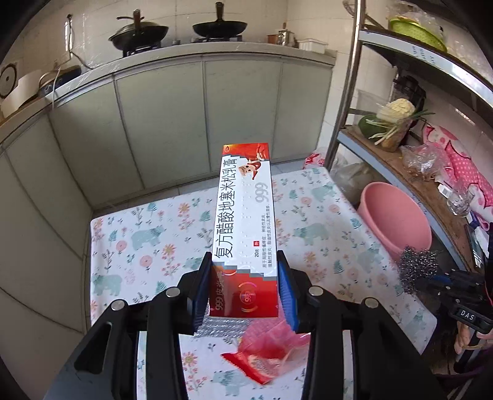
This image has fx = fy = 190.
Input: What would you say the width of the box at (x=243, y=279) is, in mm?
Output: 38 mm.
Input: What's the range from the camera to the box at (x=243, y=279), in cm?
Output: 10.3 cm.
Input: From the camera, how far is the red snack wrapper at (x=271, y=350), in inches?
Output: 6.6 in.
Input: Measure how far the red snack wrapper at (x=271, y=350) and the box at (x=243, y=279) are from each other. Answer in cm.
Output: 13.8 cm.
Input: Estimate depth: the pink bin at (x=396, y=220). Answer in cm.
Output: 42.0 cm.
